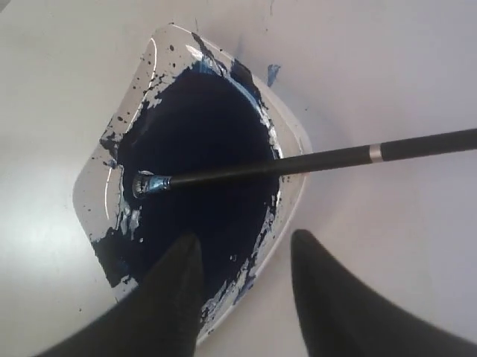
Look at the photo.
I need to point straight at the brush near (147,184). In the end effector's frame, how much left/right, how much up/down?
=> Left 8.7 centimetres, down 7.1 centimetres.
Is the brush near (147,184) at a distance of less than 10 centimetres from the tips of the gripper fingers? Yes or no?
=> No.
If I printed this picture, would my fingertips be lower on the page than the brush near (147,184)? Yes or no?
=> Yes.
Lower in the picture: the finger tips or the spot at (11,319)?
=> The spot at (11,319).
